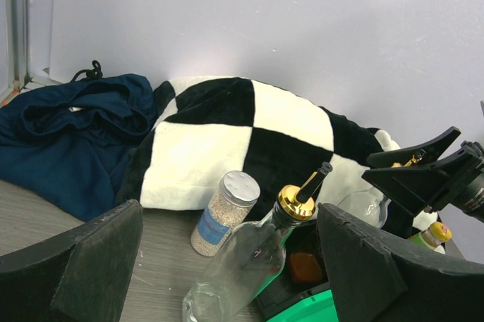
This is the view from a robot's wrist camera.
Input: Depth estimate for the shaker jar at (x=235, y=196), please. I need it in m.
Output: about 0.409 m
Input: Sideways, where's the shaker jar at (x=235, y=196) compared to the fingertips in m?
Output: right: 0.004 m
